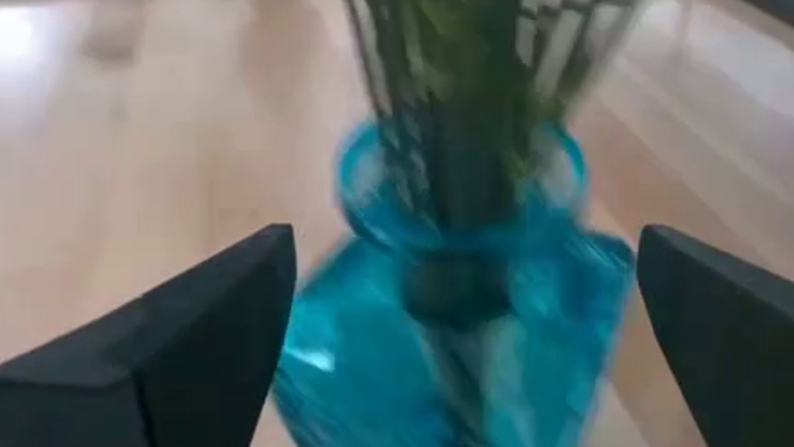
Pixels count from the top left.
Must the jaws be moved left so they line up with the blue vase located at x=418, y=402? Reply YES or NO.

YES

